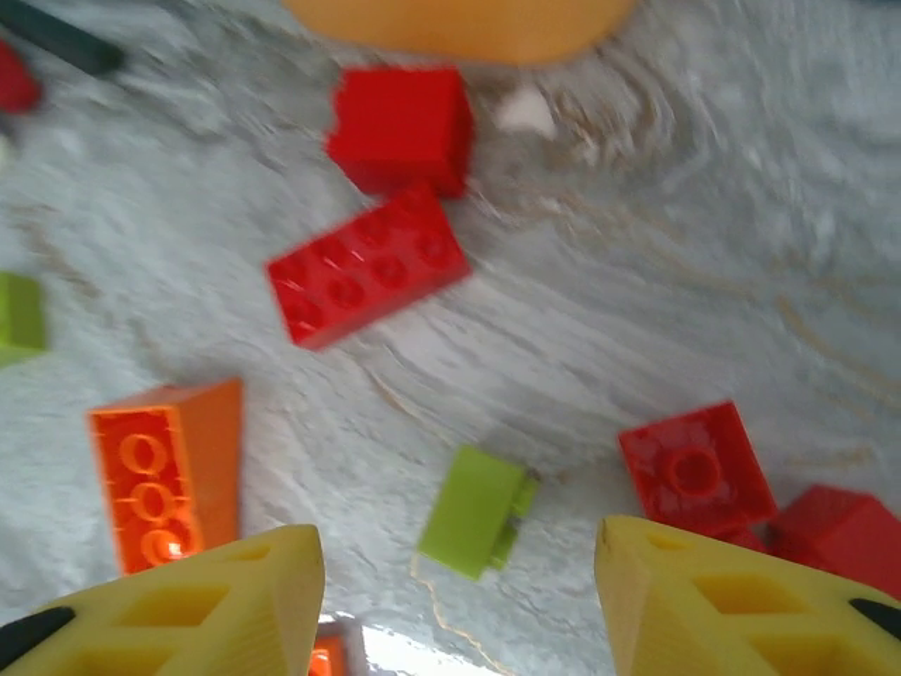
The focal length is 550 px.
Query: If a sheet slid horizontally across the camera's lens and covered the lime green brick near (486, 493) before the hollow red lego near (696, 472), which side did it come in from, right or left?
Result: left
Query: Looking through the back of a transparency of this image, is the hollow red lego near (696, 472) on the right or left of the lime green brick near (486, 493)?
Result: left
